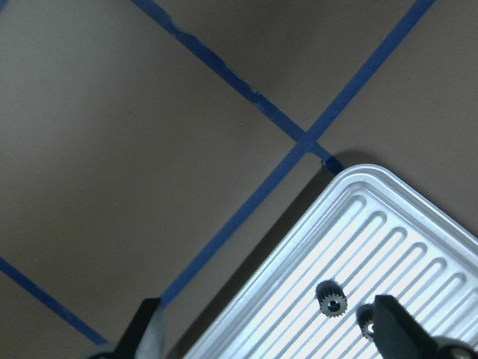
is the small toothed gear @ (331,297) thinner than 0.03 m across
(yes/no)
yes
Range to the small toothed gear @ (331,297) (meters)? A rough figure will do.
0.27
